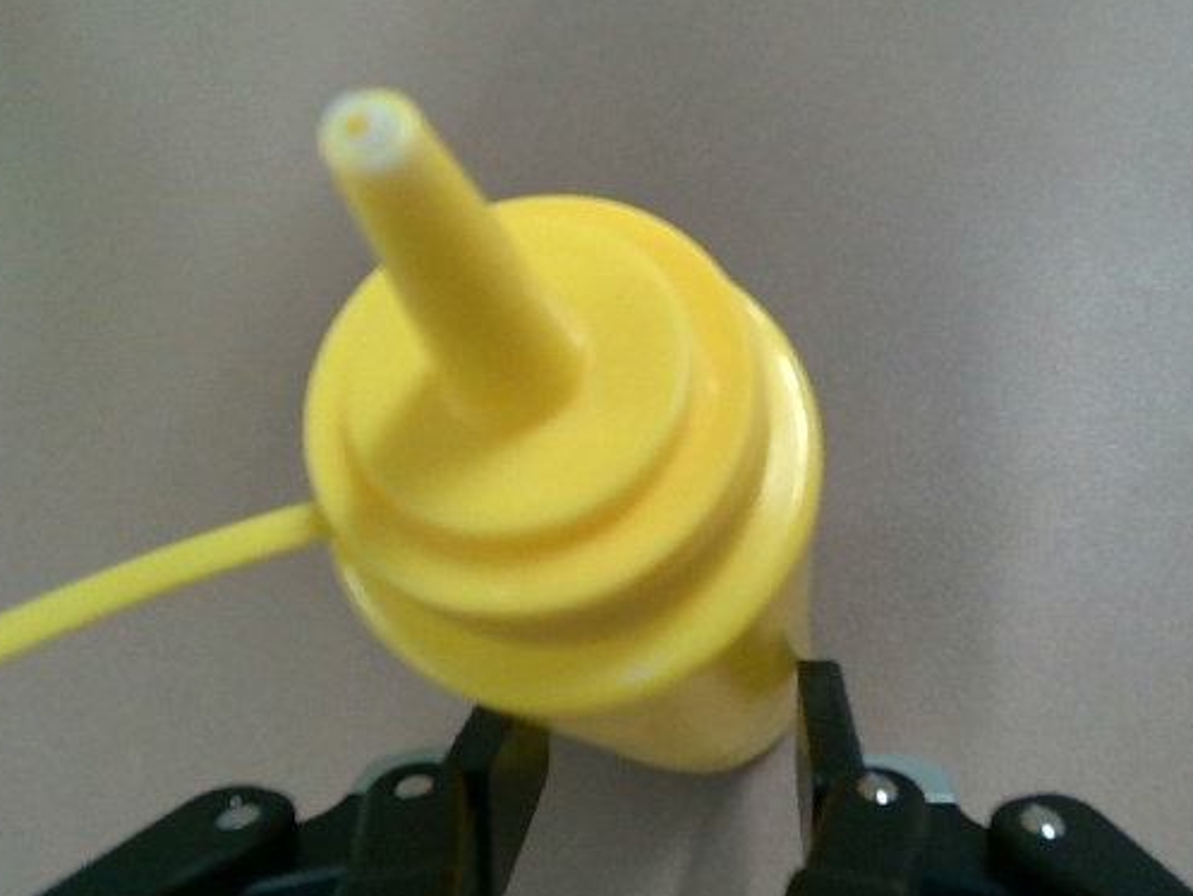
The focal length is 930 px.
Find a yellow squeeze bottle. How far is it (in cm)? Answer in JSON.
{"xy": [564, 432], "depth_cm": 8.8}
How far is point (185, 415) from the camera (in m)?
0.246
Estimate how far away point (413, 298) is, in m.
0.079
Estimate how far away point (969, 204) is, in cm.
25.4
